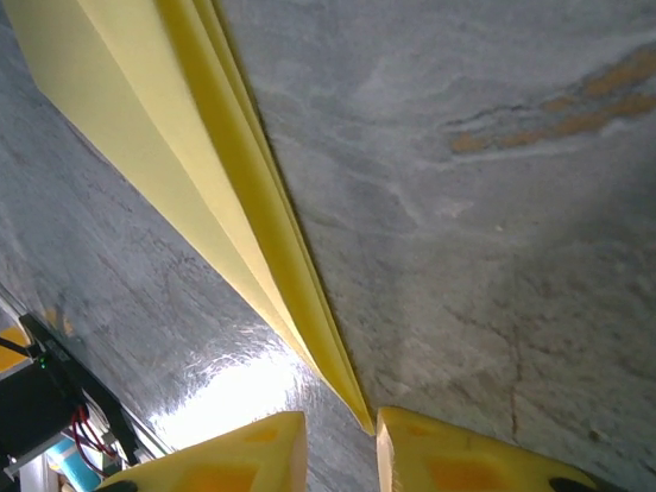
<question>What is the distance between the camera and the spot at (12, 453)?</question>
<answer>35.1 cm</answer>
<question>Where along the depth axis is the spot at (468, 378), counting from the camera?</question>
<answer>7.2 cm</answer>
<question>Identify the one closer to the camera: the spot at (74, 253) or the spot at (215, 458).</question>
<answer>the spot at (215, 458)</answer>
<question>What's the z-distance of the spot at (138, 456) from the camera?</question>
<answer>35.3 cm</answer>
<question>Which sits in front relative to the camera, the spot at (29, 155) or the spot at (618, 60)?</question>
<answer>the spot at (618, 60)</answer>
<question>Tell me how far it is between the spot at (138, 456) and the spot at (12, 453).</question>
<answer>9.5 cm</answer>
